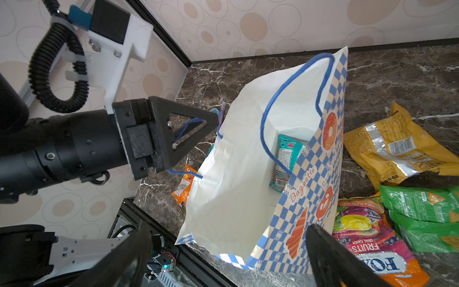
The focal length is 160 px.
### Should the photographer's focus distance for the green packet seen at <419, 204> be set farther or nearer compared with that for the teal packet seen at <290, 146>?
nearer

### Viewing this image upside down (turned, not mirrored), which side of the teal packet seen at <290, 146> is the green packet seen at <419, 204> on, left or right?
left

### Suppose the green packet seen at <419, 204> and the teal packet seen at <290, 146> were shifted, keeping their distances from the camera, so it looked straight through both. Which would be in front, the green packet seen at <419, 204> or the teal packet seen at <290, 146>?
the green packet

### If the image were mirrored left-to-right, which side would the yellow packet seen at <391, 146> be on relative to the teal packet seen at <290, 146>, left or right?
left

### If y counts upward from the bottom of the image, does min(y of the green packet seen at <419, 204>, y of the yellow packet seen at <391, 146>) equal the y of the green packet seen at <419, 204>?
yes

